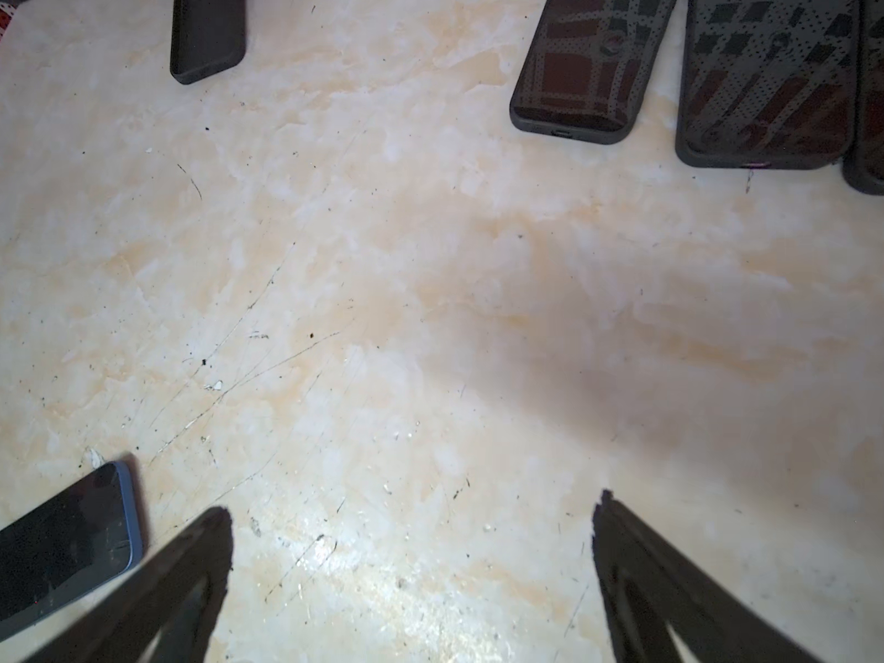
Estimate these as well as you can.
**Question:** Forward distance along the gripper's axis, fingertips to the black phone case @ (x=631, y=26)? No need to be exact.
**Answer:** 21 centimeters forward.

**Question:** how far should the hand go to the side and up or down to be in front of the black phone case @ (x=631, y=26)
No need to be exact.
**Answer:** Correction is 14 centimeters right and 14 centimeters up.

